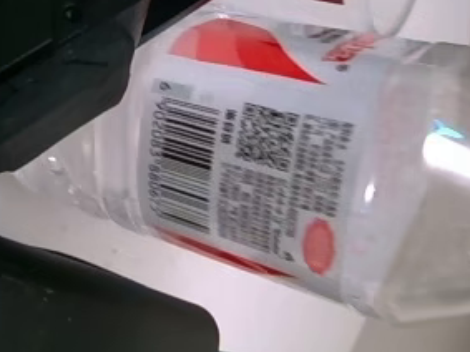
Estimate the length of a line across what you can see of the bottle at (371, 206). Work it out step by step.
Physical span ≈ 5.4 cm
Edges: (357, 309), (395, 39)
Span in the image = √((395 - 357)² + (309 - 39)²) = 273 px
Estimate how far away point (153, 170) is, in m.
0.140
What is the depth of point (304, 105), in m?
0.122
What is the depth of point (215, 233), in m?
0.138
